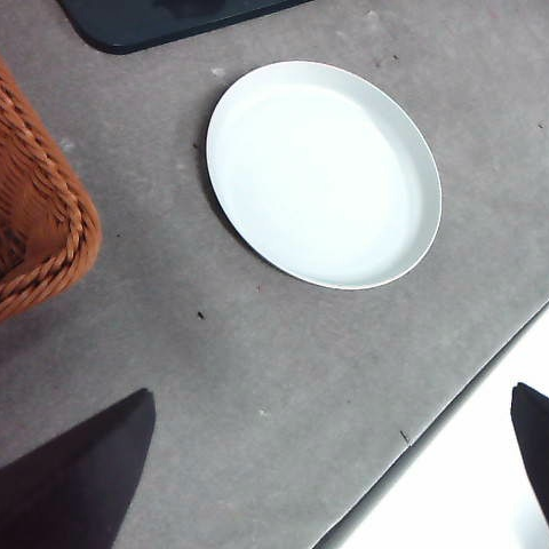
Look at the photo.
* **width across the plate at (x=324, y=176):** 7.4 in
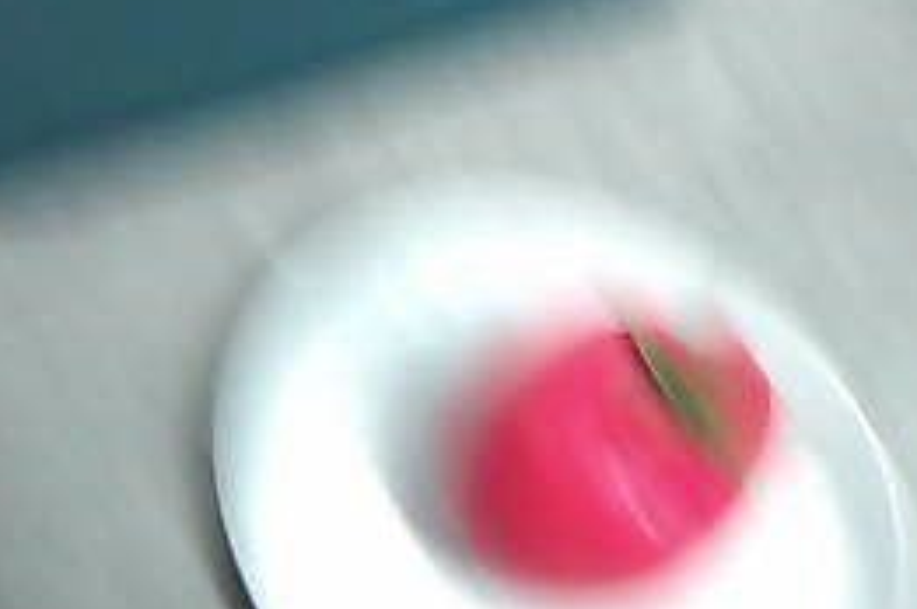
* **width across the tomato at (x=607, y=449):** 2.8 in
